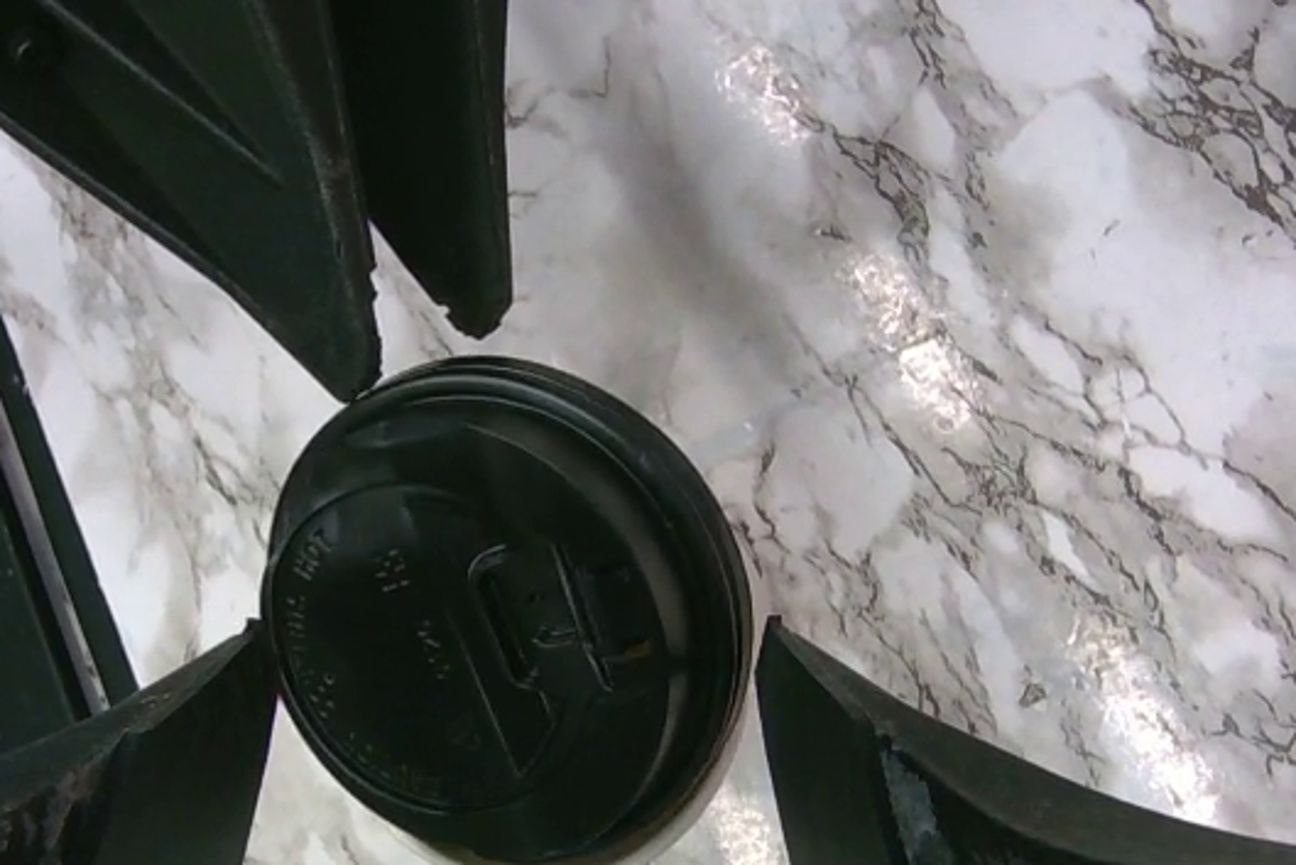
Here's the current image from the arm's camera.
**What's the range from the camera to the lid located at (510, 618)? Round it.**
0.15 m

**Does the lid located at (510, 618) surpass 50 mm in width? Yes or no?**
yes

